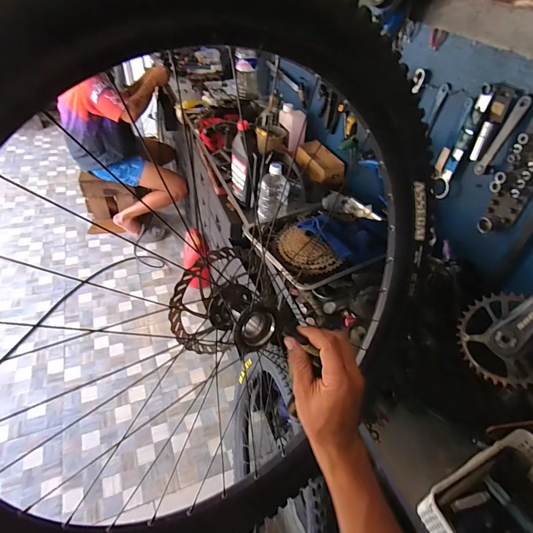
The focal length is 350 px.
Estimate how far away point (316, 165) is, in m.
1.279
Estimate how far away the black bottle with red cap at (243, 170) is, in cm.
111.5
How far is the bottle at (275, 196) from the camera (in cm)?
101.2
